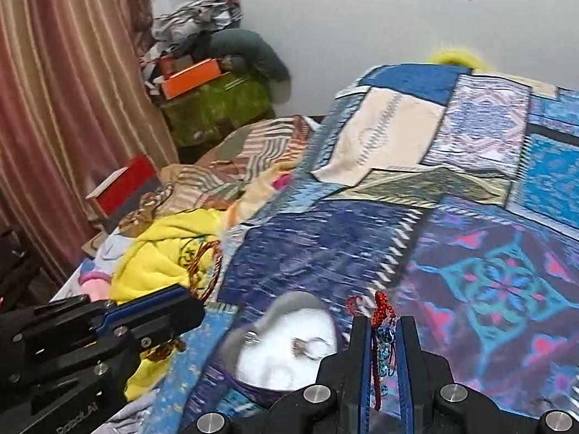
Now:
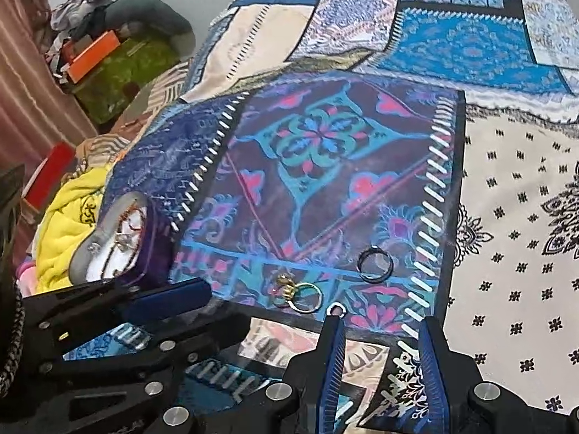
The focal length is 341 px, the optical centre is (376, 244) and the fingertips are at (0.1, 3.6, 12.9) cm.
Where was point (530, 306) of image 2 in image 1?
out of view
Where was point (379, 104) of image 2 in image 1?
[546, 264]
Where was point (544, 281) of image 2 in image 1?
out of view
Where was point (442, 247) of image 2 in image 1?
out of view
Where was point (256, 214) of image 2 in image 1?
[444, 350]
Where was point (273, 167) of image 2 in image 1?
[462, 309]
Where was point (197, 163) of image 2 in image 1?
[369, 275]
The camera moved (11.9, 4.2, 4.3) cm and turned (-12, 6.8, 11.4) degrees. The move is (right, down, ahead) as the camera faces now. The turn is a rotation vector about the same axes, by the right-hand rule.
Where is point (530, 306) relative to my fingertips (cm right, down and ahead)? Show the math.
Match in image 1: out of view, so can't triangulate
Estimated depth ~ 14.9 cm
Right of the camera ~ 7.4 cm
Down from the camera ~ 3.0 cm
From the fingertips = (right, down, depth) - fingertips = (7.4, 3.0, 14.9) - (0.1, 3.6, 12.9) = (7.3, -0.6, 2.0) cm
Would closing now pinch that exact spot? no
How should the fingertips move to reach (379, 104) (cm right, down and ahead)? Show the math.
Match in image 1: (546, 264)
Lens distortion: too large to triangulate
Estimated depth ~ 26.3 cm
Right of the camera ~ 0.2 cm
Down from the camera ~ -11.4 cm
From the fingertips = (right, down, depth) - fingertips = (0.2, -11.4, 26.3) - (0.1, 3.6, 12.9) = (0.1, -15.0, 13.4) cm
Would closing now pinch that exact spot? no
